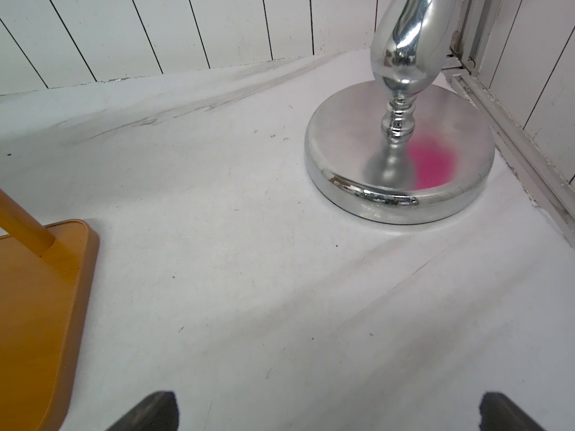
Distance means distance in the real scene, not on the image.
- Measure how far pixel <261, 18> and pixel <391, 34> are from each other.
- 220 mm.
- Which sits in front relative to the camera, pixel <69, 162> or pixel <88, 14>?
- Pixel <69, 162>.
- Checking: how far is pixel <164, 363> from my camera right now?
- 179 mm.
- Not the pixel distance, the real one: how far is pixel <164, 363> from pixel <88, 14>?
- 374 mm.
- what is distance of pixel <261, 18> to the camera
- 375 mm.
- Distance of pixel <69, 162> relative to pixel <399, 223>?
- 293 mm.
- At what distance from the camera does pixel <379, 329> appear?
- 173 mm.
- distance from camera to pixel <391, 34>?
- 202 mm.
